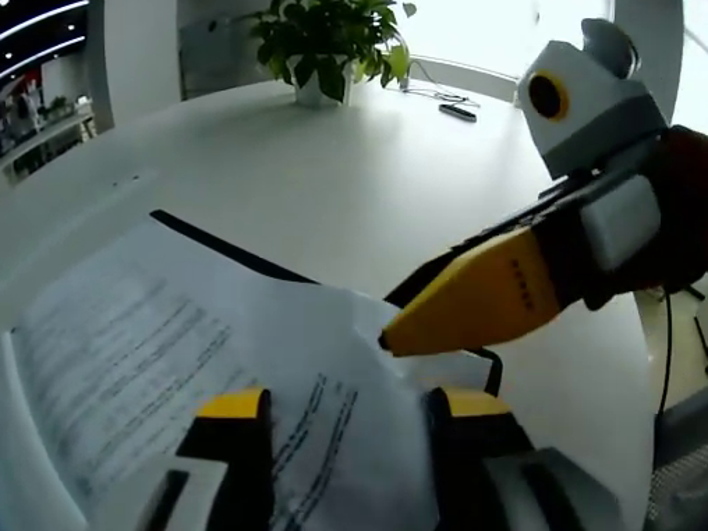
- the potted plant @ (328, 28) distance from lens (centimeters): 43.9
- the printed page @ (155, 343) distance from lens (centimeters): 13.1
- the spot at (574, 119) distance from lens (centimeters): 9.5
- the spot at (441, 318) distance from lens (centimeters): 7.9
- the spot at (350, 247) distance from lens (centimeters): 21.7
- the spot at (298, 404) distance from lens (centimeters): 11.6
